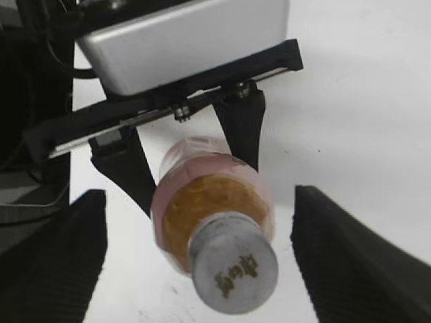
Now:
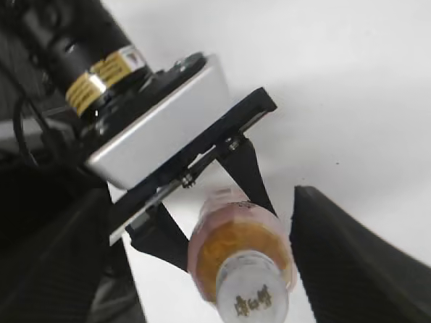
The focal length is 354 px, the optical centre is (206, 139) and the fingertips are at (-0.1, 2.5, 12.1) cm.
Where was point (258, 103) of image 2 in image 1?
[284, 57]
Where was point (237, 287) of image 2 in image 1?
[222, 254]
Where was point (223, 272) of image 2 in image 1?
[205, 232]
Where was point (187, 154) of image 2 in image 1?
[195, 83]
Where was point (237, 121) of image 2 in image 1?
[254, 68]
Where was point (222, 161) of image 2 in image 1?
[225, 105]
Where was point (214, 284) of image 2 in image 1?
[185, 240]
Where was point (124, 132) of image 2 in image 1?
[143, 19]
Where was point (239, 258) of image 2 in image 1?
[225, 219]
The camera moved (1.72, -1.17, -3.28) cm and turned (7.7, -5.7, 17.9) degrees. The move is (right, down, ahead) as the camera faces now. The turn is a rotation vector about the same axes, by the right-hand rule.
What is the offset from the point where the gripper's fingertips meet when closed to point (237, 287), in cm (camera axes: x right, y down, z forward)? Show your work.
Match in image 1: (222, 254)
Lens distortion: small
Without the rotation = (222, 254) rotated by (-7.7, 5.7, -17.9) degrees = (304, 294)
Shift in x = 304 - 237 = 67 px
Pixels from centre = 304 - 206 = 98 px
Depth = (focal length × move right - pixels from centre × move ahead) / shift = (354 × 1.72 - 98 × (-3.28)) / 67 = (608.88 - (-321.44)) / 67 = 930.32 / 67 = 13.9 cm
Right of the camera = (x - centre x) × depth / focal length = (237 - 206) × 13.9 / 354 = 1.2 cm
Down from the camera = (y - centre y) × depth / focal length = (287 - 139) × 13.9 / 354 = 5.8 cm
From the fingertips = (right, down, depth) - fingertips = (1.2, 5.8, 13.9) - (-0.1, 2.5, 12.1) = (1.3, 3.3, 1.8) cm
Between the fingers? no
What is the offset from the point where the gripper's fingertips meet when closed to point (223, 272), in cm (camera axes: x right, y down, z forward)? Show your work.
Match in image 1: (205, 232)
Lens distortion: small
Without the rotation = (205, 232) rotated by (-7.7, 5.7, -17.9) degrees = (279, 275)
Shift in x = 279 - 223 = 56 px
Pixels from centre = 279 - 206 = 73 px
Depth = (focal length × move right - pixels from centre × move ahead) / shift = (354 × 1.72 - 73 × (-3.28)) / 56 = (608.88 - (-239.44)) / 56 = 848.32 / 56 = 15.1 cm
Right of the camera = (x - centre x) × depth / focal length = (223 - 206) × 15.1 / 354 = 0.7 cm
Down from the camera = (y - centre y) × depth / focal length = (272 - 139) × 15.1 / 354 = 5.7 cm
From the fingertips = (right, down, depth) - fingertips = (0.7, 5.7, 15.1) - (-0.1, 2.5, 12.1) = (0.8, 3.2, 3.0) cm
Between the fingers? no
